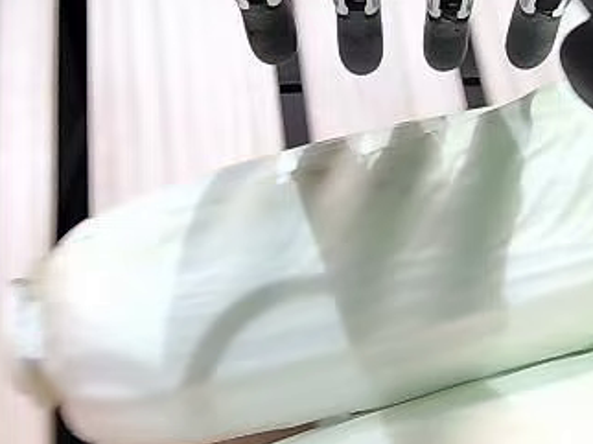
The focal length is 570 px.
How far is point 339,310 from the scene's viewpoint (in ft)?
0.50

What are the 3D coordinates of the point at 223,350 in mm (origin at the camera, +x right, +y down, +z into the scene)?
(-17, 32, 151)

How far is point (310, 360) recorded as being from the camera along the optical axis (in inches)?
5.94

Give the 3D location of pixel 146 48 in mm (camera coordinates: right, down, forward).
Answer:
(-58, -69, 241)

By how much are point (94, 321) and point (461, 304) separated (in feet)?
0.30

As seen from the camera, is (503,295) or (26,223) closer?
(503,295)

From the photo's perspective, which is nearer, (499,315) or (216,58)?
(499,315)

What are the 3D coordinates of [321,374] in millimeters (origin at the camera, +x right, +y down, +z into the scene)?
(7, 39, 152)

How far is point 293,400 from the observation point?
15.6 cm

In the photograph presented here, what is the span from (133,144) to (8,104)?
47 millimetres

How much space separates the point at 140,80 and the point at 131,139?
2.5 centimetres

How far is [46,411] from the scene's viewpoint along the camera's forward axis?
0.21m

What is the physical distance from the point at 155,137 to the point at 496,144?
5.27 inches

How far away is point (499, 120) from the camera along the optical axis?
15.6 cm

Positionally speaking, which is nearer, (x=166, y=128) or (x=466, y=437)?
(x=466, y=437)

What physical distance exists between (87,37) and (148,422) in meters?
0.16

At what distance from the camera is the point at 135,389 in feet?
0.51

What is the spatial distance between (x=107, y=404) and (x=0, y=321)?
0.258 feet

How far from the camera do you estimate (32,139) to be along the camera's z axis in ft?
0.76

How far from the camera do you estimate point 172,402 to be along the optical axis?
5.99 inches

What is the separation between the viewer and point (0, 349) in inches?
8.42
